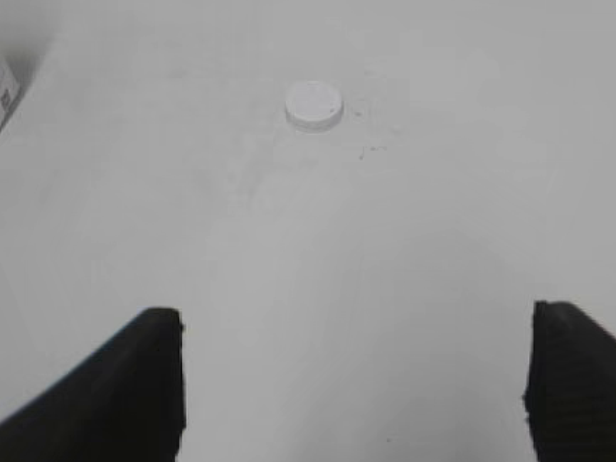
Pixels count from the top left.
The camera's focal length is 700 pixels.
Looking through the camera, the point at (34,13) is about 20 inches away.
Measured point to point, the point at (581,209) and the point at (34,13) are 16 inches apart.
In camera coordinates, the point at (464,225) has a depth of 16 inches.
